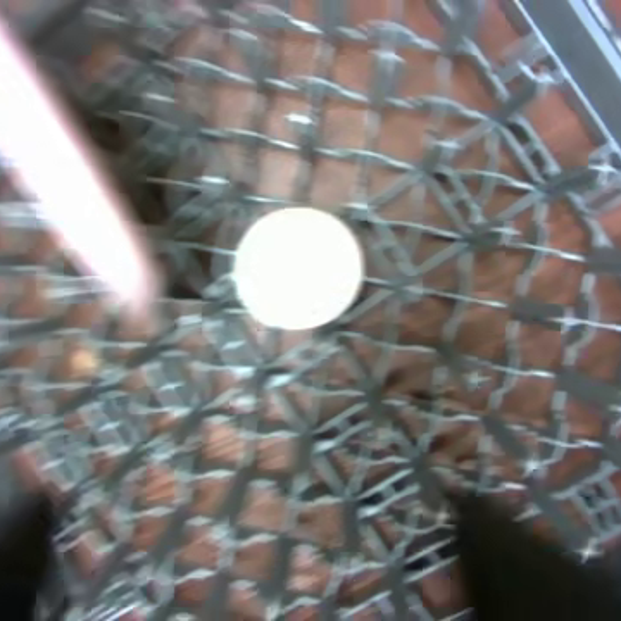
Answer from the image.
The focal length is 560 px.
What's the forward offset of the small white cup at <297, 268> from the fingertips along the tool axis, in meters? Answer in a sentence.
Ignoring sideways offset, the small white cup at <297, 268> is ahead of the fingertips along the gripper's axis by 0.176 m.
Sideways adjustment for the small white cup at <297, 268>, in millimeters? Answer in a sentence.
Lining my fingers up with the small white cup at <297, 268> takes a sideways move of 20 mm to the right.
